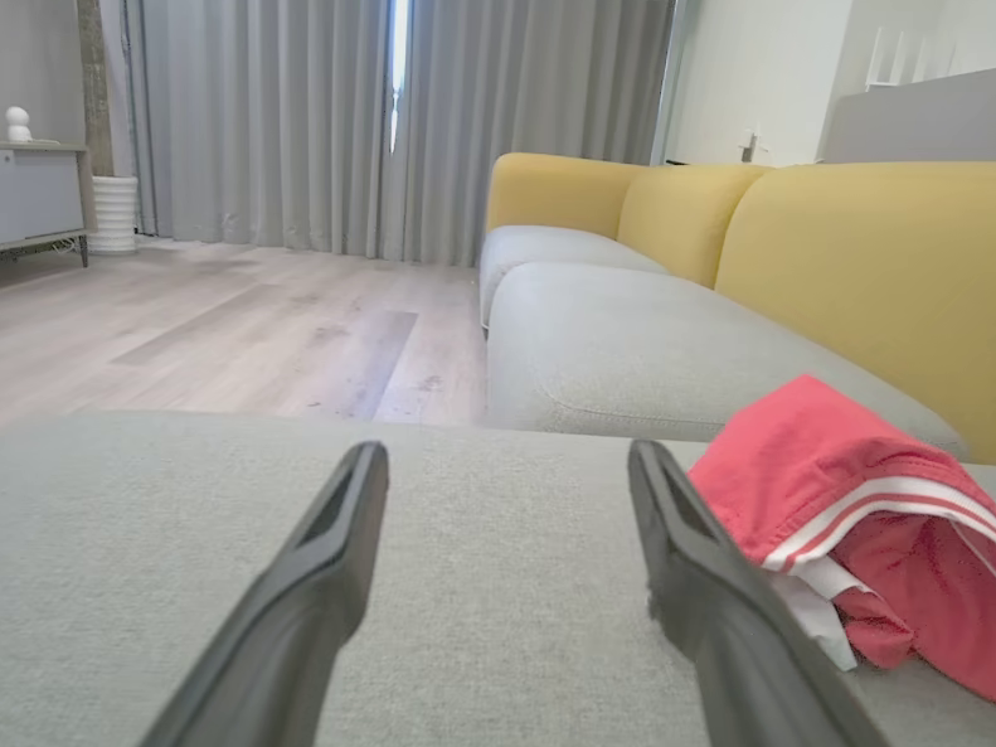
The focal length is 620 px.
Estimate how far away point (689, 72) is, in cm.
302.2
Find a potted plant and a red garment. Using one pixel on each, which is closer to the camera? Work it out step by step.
Potted plant: at (115, 187), depth ≈ 280.7 cm
Red garment: at (825, 489), depth ≈ 26.2 cm
Depths: 26.2 < 280.7
Closer: red garment
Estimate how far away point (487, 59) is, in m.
3.400
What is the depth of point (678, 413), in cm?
70.1
